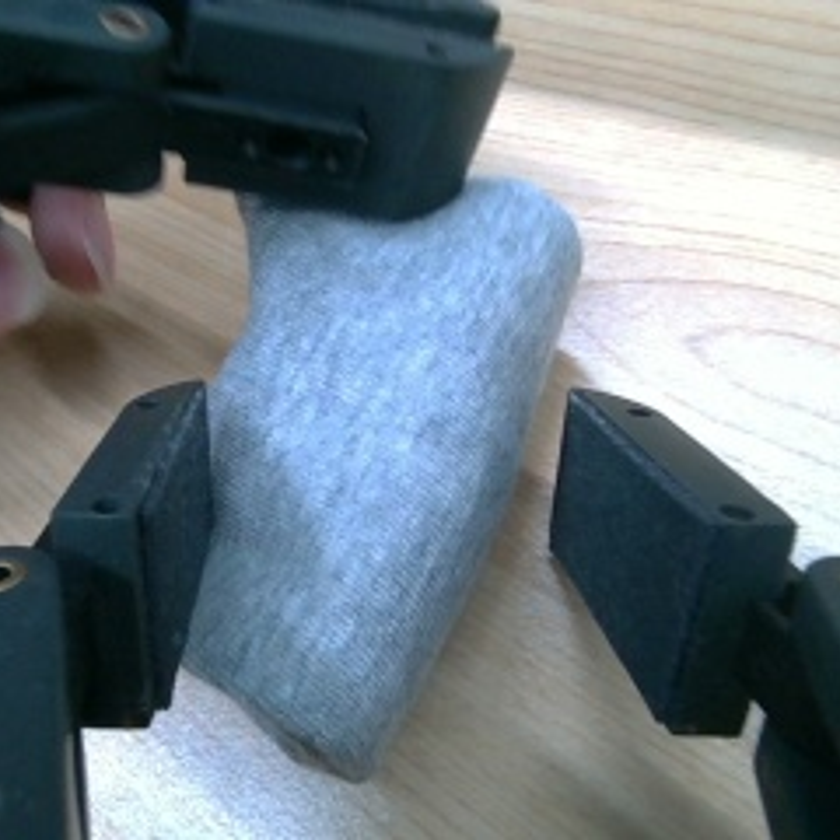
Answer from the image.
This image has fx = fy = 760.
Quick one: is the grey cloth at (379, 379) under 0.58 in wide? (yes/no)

no

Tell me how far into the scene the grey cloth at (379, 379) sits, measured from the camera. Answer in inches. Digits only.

4

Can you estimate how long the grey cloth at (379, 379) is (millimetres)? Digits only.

70

